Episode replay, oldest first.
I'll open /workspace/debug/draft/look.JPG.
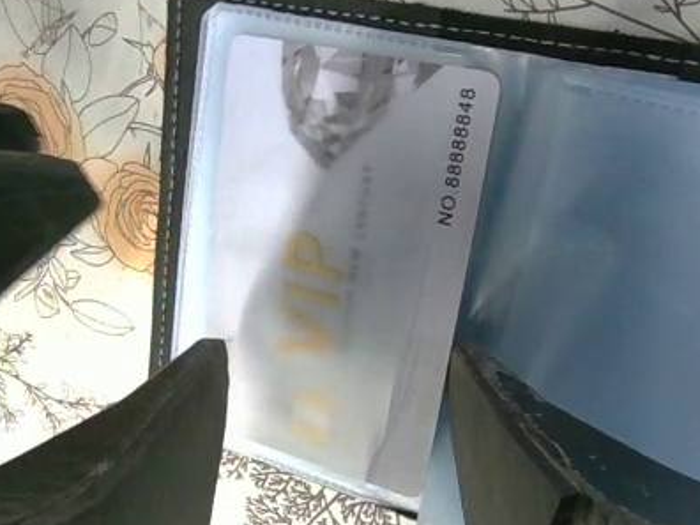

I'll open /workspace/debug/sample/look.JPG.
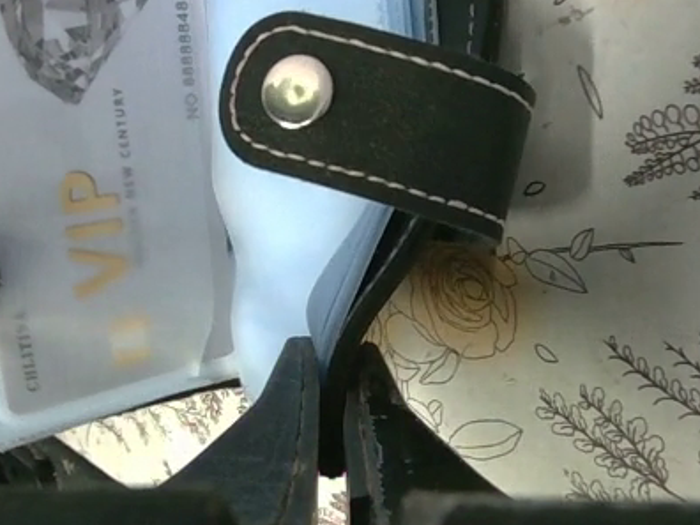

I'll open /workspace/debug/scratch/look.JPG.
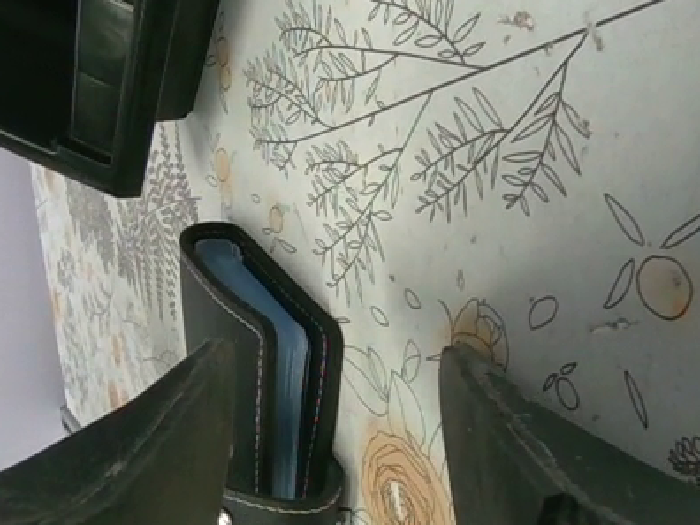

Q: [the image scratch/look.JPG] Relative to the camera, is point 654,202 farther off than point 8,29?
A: nope
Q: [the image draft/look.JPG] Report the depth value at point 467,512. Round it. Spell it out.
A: thirteen centimetres
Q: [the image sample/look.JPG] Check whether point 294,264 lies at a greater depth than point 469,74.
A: yep
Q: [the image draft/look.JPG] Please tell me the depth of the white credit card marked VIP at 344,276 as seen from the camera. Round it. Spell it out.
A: fifteen centimetres
